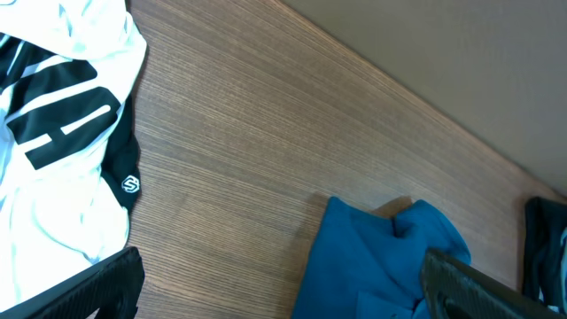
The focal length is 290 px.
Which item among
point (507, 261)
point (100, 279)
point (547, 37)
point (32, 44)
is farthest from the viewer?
point (507, 261)

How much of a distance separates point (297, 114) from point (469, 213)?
1.175 feet

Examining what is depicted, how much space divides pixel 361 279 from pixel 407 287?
0.223ft

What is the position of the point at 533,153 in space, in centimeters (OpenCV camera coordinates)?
(44.9, -1.2, 51.2)

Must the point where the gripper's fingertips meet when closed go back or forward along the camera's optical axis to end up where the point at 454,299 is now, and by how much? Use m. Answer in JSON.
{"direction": "back", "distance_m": 0.017}

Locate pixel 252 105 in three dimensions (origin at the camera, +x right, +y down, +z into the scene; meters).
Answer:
(-0.039, -0.067, 0.351)

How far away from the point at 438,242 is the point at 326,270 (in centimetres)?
16.6

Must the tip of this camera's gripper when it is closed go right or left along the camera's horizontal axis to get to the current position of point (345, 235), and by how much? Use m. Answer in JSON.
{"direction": "right", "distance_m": 0.080}

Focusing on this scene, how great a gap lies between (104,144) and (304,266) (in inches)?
10.07

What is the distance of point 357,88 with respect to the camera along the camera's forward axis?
1.382ft

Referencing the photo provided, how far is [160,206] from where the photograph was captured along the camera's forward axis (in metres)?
0.296

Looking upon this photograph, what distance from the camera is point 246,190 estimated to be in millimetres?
336

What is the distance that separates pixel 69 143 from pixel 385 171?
0.381 m

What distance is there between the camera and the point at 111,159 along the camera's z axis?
272 millimetres

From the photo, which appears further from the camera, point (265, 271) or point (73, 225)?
point (265, 271)

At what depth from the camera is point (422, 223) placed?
39.3 cm

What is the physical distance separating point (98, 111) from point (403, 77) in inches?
15.97

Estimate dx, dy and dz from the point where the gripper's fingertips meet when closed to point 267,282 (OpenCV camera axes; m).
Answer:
(-0.018, 0.107, 0.237)

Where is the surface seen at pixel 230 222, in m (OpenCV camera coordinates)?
(-0.060, 0.070, 0.323)

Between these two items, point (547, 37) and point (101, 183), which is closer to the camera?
point (101, 183)

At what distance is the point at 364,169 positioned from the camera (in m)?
0.408

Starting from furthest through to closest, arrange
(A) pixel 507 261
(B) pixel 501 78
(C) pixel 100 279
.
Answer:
(A) pixel 507 261 > (B) pixel 501 78 > (C) pixel 100 279

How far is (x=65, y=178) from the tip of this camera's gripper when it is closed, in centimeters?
23.7

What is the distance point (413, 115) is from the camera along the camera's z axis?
46.1cm

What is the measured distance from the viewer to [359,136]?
1.350 ft

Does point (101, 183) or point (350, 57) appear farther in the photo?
point (350, 57)

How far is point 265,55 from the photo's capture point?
0.366 metres
